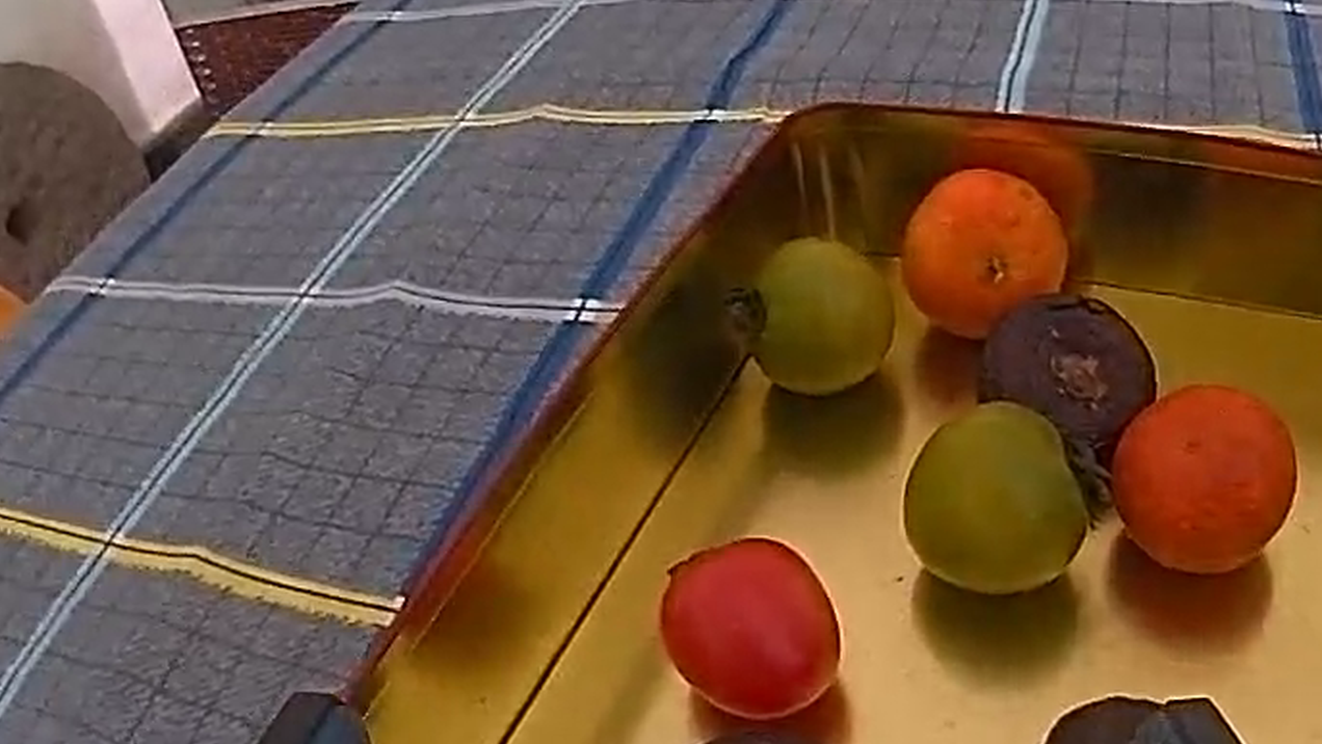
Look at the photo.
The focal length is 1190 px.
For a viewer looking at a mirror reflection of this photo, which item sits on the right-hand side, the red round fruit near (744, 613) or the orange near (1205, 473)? The red round fruit
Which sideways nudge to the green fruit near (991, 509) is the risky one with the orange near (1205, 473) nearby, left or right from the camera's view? Right
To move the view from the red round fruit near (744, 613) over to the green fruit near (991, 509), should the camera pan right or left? Right
